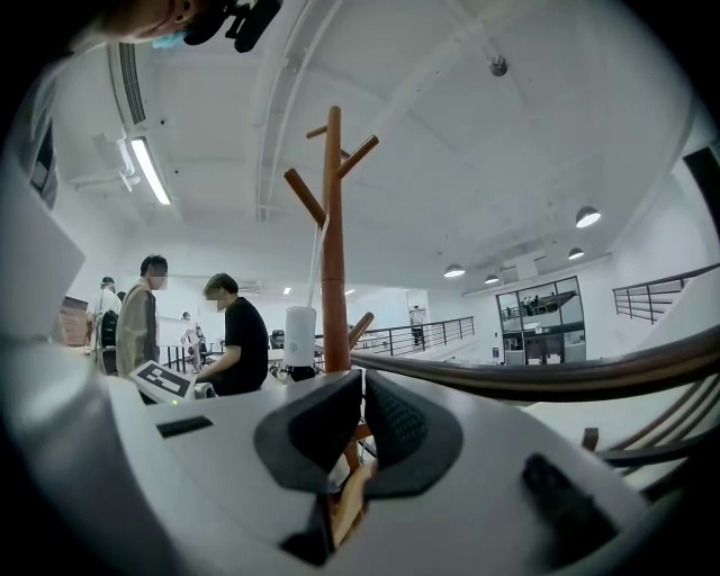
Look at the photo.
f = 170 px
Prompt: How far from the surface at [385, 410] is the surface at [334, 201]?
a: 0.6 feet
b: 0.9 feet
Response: b

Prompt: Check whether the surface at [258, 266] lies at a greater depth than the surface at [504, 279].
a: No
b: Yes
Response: a

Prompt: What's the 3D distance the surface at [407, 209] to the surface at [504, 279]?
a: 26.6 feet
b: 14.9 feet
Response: b

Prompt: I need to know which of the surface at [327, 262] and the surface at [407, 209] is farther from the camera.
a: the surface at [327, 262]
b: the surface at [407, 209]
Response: b

